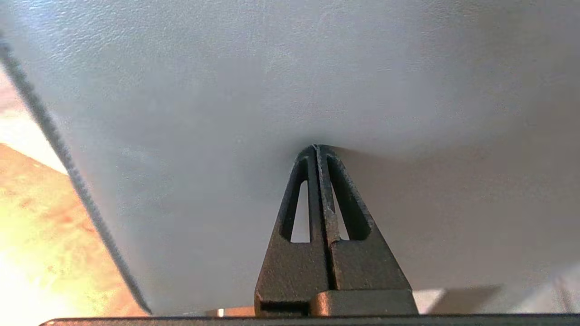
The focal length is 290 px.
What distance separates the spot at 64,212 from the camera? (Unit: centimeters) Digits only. 89.3
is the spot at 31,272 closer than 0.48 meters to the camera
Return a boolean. false
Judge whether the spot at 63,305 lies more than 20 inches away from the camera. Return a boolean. true
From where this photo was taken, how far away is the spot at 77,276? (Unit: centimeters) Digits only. 75.5
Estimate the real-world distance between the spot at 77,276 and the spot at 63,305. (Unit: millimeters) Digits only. 71
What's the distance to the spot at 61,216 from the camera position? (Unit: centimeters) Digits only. 88.2
